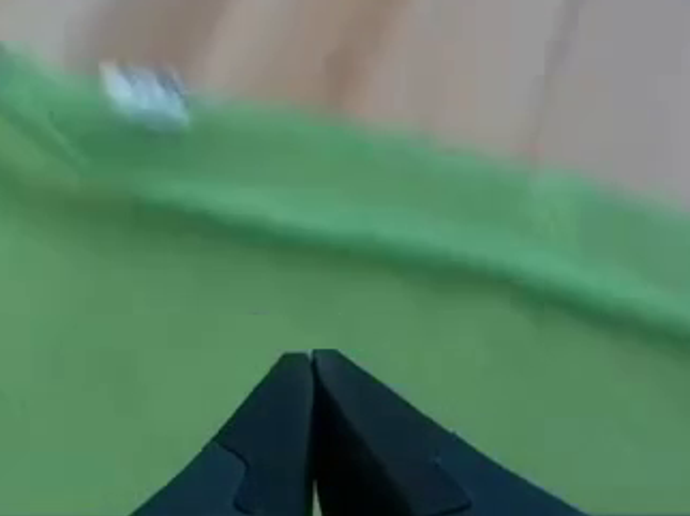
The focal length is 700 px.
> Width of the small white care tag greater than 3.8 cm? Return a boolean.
false
